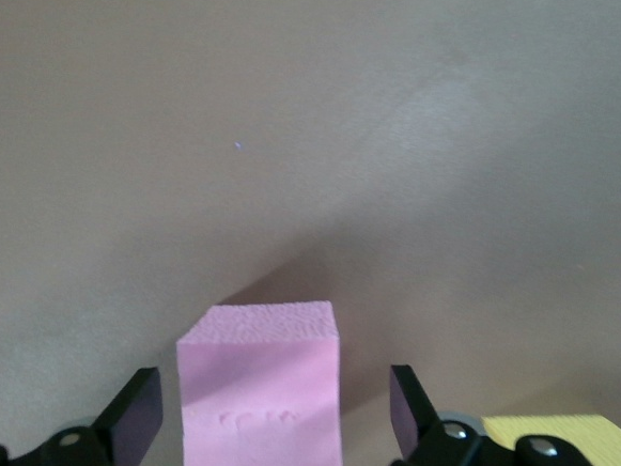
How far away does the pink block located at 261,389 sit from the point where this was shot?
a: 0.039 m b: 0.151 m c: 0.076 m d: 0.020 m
b
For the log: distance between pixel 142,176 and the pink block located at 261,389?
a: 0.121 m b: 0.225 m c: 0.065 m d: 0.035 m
a
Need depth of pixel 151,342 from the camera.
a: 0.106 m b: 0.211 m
b
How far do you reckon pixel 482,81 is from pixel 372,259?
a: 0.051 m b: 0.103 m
b
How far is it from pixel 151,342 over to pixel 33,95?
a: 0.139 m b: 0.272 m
a
